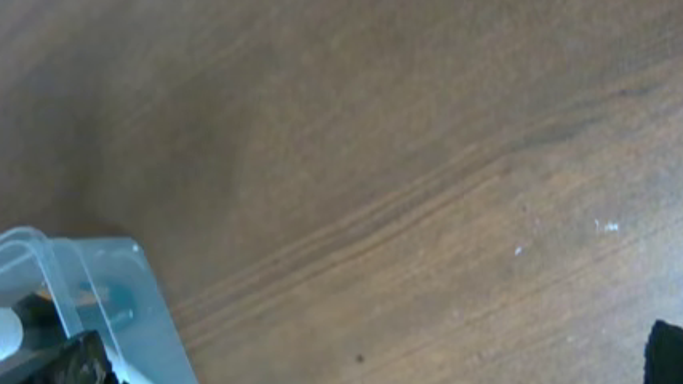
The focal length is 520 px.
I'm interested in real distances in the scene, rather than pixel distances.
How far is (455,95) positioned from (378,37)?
6.6 cm

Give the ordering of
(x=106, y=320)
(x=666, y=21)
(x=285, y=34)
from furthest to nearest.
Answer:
(x=285, y=34), (x=106, y=320), (x=666, y=21)

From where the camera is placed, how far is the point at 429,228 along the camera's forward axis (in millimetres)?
340

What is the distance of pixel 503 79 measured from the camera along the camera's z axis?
324 millimetres

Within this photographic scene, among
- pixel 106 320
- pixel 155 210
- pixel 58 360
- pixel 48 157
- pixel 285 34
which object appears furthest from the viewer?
pixel 48 157

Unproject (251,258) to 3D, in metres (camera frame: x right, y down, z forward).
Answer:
(-0.064, 0.047, 0.378)

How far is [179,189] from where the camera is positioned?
395mm

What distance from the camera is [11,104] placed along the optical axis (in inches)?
17.45

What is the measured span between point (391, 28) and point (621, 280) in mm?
215

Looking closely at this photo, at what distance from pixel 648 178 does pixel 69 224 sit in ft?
1.385

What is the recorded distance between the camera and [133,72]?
0.406m

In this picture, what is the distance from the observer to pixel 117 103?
1.348 ft

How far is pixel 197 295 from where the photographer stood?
39.2 cm

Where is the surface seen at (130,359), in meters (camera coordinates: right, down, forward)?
(-0.135, 0.107, 0.340)

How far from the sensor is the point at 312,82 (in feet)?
1.188

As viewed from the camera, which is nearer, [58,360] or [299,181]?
[58,360]

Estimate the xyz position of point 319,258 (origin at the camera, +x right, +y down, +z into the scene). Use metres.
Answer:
(-0.015, 0.046, 0.363)

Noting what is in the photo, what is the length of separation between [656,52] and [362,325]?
0.251 metres

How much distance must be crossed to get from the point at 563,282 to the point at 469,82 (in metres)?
0.138

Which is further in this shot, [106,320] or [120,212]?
[120,212]

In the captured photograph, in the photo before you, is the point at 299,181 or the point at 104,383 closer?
the point at 104,383

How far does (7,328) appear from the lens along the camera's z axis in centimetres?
30.7

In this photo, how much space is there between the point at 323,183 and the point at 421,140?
0.073 metres
